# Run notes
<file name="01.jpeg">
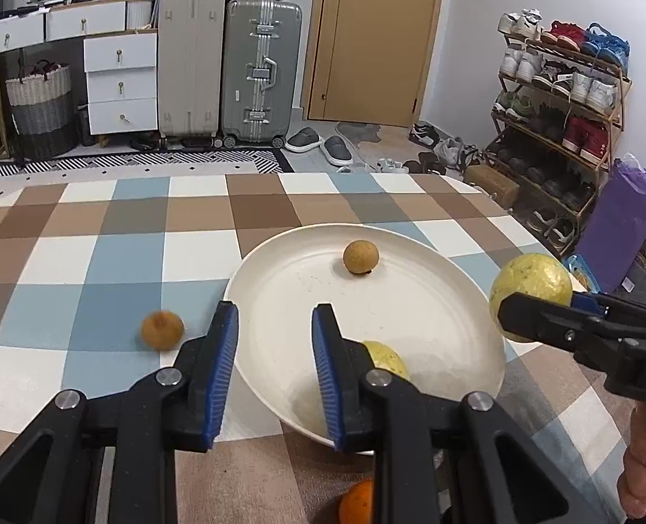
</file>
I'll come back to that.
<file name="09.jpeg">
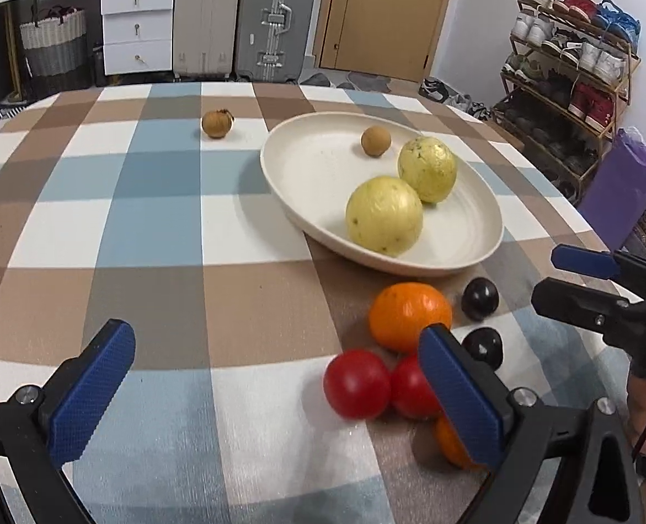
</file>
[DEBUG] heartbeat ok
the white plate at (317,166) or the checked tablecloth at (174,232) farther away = white plate
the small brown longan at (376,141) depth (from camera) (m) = 0.29
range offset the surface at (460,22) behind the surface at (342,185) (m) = 1.53
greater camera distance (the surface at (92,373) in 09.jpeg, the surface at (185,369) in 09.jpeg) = surface at (185,369) in 09.jpeg
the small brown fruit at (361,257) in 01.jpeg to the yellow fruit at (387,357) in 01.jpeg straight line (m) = 0.12
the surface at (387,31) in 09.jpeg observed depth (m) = 1.87
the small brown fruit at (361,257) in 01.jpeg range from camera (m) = 0.27
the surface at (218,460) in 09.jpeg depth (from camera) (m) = 0.12
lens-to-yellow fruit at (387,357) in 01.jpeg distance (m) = 0.17
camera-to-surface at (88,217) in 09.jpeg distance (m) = 0.19
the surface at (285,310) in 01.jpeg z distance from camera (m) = 0.24
